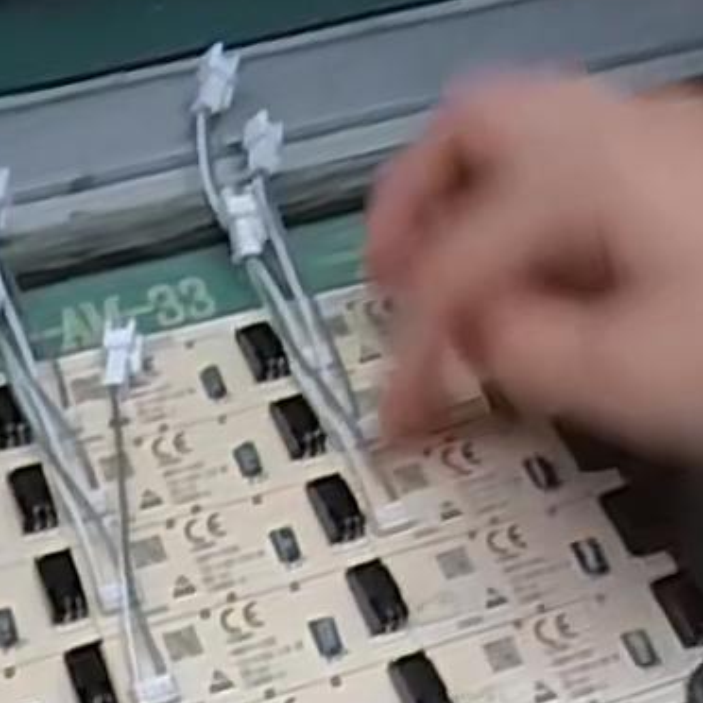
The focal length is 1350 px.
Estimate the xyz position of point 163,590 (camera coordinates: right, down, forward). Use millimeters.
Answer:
(-41, 53, 294)

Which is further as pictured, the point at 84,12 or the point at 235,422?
the point at 84,12

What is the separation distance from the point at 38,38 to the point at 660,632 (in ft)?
0.797

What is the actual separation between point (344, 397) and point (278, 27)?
14.3 cm

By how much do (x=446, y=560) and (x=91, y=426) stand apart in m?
0.089

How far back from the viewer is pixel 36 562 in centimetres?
29.2

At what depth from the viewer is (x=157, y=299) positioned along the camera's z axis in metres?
0.346

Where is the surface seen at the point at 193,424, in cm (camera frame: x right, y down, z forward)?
(-3.8, 1.7, 32.3)

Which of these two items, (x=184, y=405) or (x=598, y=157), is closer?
(x=598, y=157)

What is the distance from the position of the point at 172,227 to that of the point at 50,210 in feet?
0.111

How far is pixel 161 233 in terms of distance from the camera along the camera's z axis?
0.347m

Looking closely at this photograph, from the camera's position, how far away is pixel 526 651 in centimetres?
29.8

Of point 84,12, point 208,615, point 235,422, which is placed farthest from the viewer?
point 84,12

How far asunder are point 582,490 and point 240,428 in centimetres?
8.2

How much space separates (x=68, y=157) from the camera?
0.363 meters

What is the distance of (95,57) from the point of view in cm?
40.0

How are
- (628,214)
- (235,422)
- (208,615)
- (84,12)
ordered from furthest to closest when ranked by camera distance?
(84,12)
(235,422)
(208,615)
(628,214)

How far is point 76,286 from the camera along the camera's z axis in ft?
1.141

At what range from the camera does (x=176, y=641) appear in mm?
287

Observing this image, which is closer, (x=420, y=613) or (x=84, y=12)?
(x=420, y=613)

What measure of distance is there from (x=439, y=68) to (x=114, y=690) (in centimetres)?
21.5

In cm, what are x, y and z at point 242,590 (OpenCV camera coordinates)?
(-2.4, 5.3, 29.7)

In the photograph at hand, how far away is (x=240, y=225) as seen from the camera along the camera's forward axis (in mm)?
344
